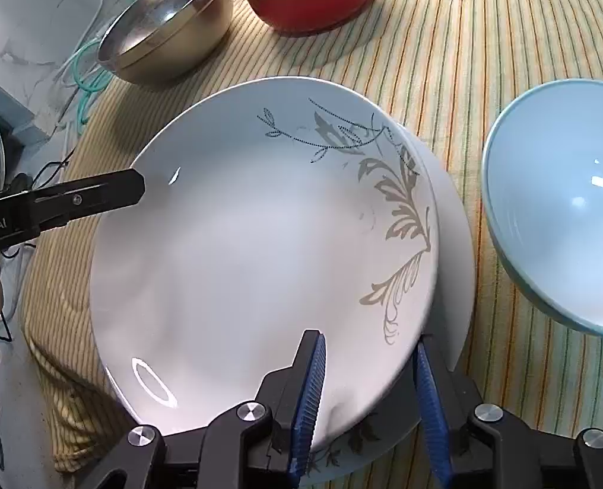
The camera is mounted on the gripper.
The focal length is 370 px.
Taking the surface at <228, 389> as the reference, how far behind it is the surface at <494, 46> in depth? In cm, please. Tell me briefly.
Something like 2.9 cm.

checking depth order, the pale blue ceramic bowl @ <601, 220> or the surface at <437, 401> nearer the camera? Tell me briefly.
Going with the surface at <437, 401>.

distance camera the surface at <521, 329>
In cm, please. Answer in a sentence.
The camera is 13.8 cm from the surface at <521, 329>.

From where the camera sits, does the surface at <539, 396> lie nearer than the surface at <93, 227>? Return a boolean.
True

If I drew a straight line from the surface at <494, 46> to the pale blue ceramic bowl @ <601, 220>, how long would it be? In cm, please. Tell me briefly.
~14.0 cm

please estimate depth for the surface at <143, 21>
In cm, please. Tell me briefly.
Close to 31.2 cm.

